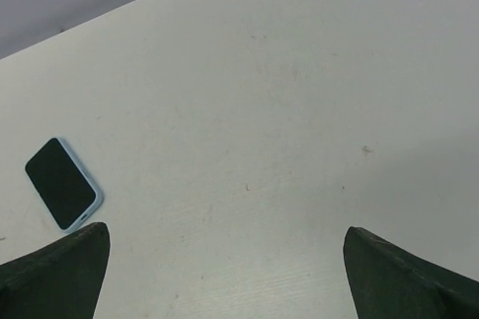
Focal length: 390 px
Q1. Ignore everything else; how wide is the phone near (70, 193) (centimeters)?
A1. Approx. 7.5 centimeters

